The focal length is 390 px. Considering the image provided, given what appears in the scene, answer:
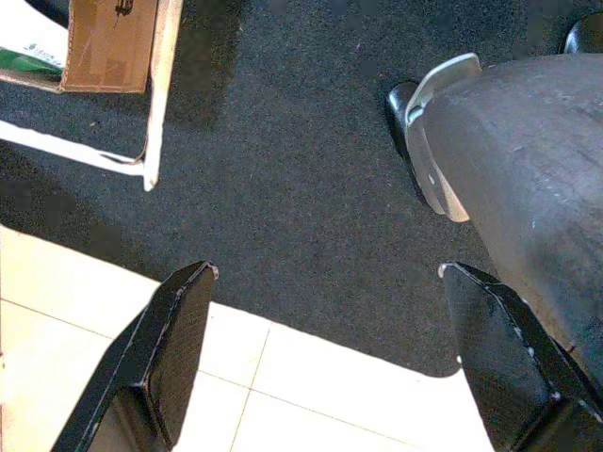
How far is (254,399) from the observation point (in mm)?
791

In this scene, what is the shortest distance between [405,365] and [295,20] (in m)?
0.624

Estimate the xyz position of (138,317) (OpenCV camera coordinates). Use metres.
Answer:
(-0.034, 0.019, 0.078)

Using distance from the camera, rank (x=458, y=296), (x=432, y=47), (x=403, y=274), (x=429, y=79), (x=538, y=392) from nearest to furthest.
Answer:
(x=538, y=392), (x=458, y=296), (x=429, y=79), (x=432, y=47), (x=403, y=274)

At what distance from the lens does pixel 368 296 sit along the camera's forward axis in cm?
70.2

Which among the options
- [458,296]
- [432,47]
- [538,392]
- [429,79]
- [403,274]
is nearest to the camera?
[538,392]

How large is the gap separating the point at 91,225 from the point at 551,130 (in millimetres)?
742

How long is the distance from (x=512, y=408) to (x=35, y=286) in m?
0.909

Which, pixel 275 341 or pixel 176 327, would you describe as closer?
pixel 176 327

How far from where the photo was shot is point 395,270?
680 millimetres

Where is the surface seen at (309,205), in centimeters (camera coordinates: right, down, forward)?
(0.9, -3.1, 64.2)

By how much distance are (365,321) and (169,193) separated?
1.384ft

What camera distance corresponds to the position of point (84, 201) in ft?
2.232

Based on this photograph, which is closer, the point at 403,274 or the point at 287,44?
the point at 287,44

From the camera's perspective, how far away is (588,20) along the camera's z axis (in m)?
0.504

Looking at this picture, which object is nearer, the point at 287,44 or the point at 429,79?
the point at 429,79

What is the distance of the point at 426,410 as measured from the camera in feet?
2.543

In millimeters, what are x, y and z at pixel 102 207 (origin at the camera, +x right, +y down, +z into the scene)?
(-361, -30, 684)

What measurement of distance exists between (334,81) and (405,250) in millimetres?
306

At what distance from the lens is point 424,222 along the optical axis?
64.7 cm

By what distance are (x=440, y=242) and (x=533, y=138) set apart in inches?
22.59

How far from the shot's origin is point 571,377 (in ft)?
0.215

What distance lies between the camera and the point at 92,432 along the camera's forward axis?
0.189 feet
